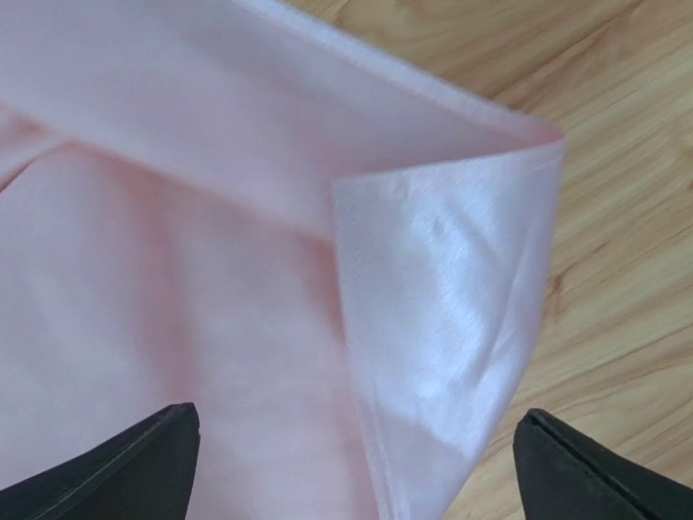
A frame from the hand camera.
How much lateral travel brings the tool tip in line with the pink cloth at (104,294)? Probably 91 millimetres left.
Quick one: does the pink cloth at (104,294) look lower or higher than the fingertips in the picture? In the picture, the pink cloth at (104,294) appears higher than the fingertips.
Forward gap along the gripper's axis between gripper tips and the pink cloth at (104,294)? Something like 79 millimetres.
